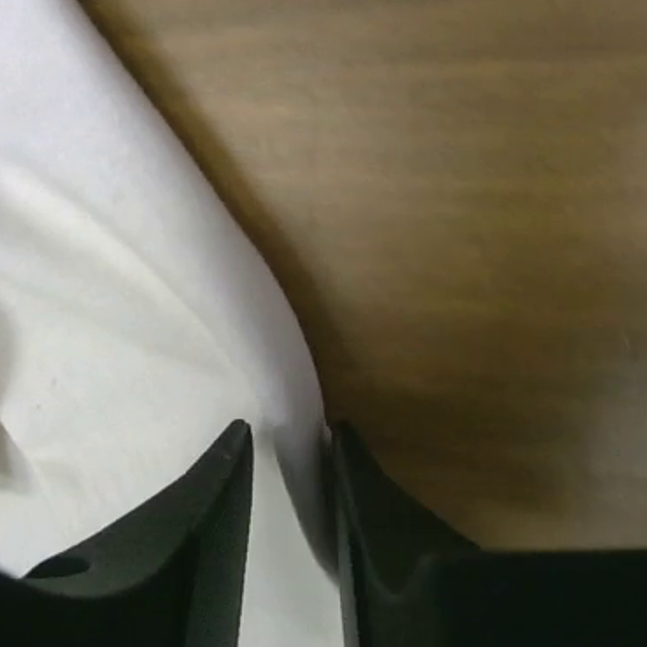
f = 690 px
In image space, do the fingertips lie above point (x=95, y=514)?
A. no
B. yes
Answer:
B. yes
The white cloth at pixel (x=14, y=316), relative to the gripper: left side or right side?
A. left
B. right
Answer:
A. left
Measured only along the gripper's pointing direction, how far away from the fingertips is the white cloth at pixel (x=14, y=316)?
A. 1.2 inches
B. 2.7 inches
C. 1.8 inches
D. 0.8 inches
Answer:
A. 1.2 inches
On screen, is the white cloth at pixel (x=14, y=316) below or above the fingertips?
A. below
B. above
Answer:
B. above
